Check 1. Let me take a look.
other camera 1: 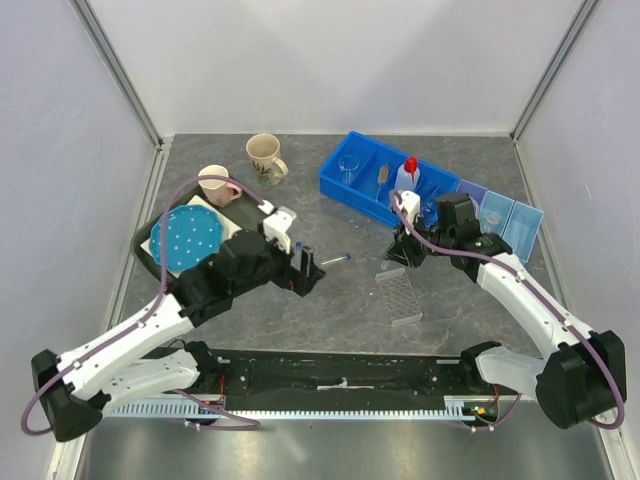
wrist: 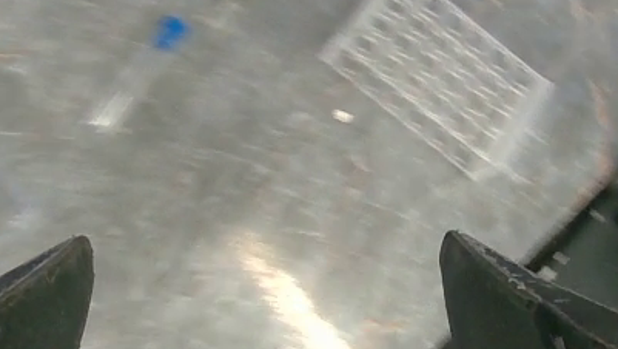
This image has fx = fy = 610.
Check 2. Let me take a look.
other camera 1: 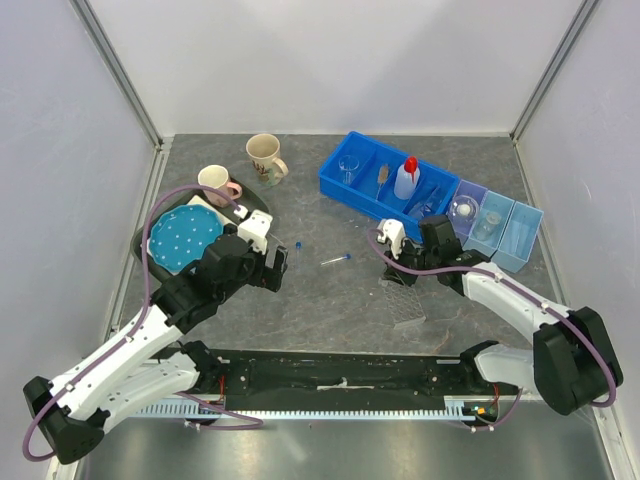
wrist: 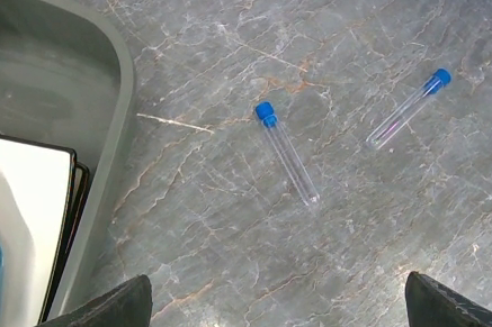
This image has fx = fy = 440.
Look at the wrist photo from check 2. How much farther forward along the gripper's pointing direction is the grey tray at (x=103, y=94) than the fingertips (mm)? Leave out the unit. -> 223
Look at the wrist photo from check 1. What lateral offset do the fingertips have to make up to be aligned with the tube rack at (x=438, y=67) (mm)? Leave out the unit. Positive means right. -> 115
